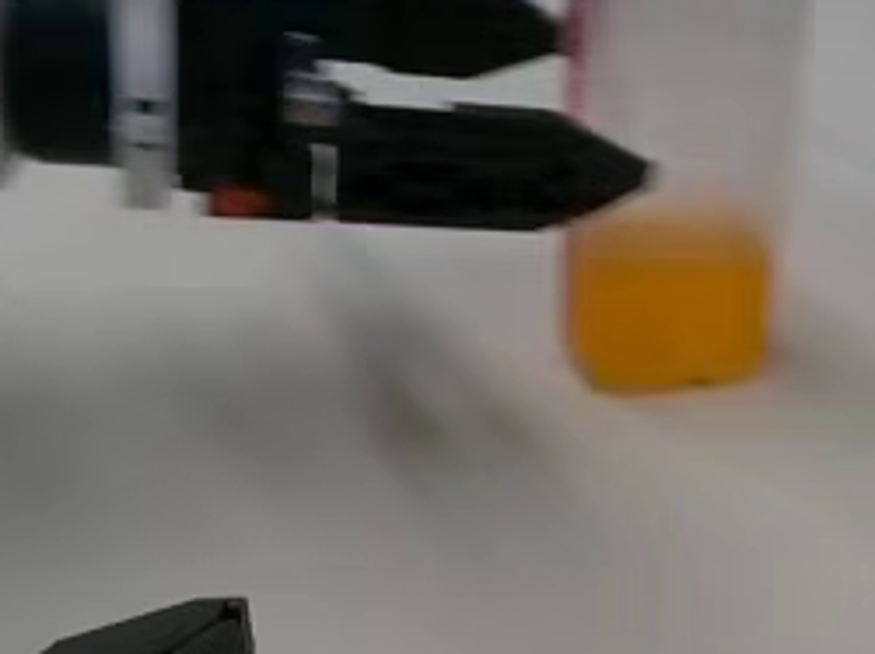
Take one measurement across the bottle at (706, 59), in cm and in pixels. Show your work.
Physical size ≈ 5.6 cm
Edge pixels: (576, 57), (800, 62)
Size in pixels = √((800 - 576)² + (62 - 57)²) = 224 px
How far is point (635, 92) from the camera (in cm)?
33.1
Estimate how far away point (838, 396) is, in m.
0.400
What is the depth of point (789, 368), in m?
0.411
